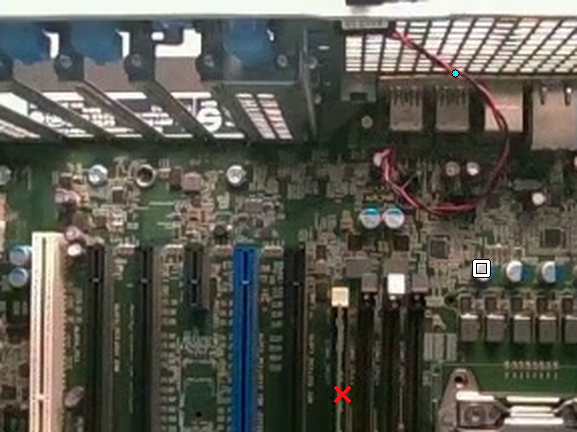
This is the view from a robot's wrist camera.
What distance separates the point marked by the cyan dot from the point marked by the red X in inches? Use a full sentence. distance from the point marked by the cyan dot to the point marked by the red X is roughly 5.3 in
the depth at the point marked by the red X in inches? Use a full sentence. Seen from the camera, the point marked by the red X lies at a depth of 12.6 in.
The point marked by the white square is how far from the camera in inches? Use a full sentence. The depth of the point marked by the white square is 12.4 in.
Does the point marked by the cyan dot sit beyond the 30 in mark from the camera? no
